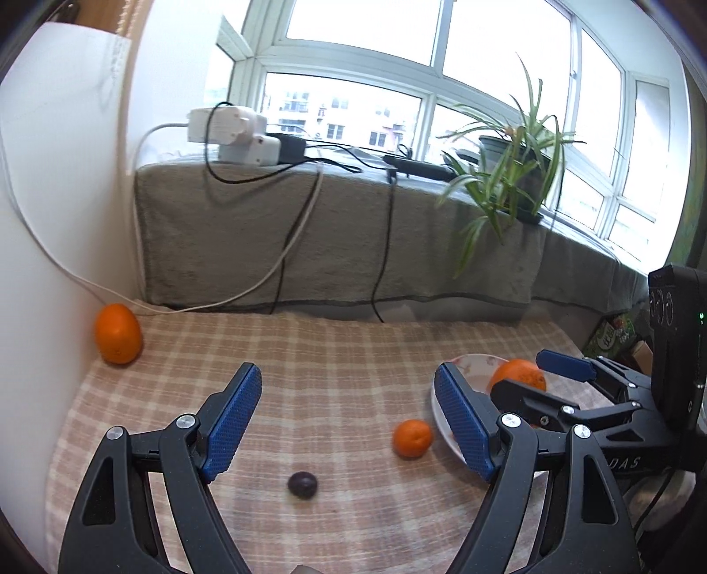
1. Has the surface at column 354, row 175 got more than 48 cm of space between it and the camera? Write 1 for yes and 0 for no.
0
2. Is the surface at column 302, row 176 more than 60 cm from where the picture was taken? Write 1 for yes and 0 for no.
0
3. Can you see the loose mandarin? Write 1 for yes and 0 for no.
1
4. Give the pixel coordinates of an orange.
column 118, row 334
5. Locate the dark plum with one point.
column 303, row 485
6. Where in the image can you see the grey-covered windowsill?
column 354, row 230
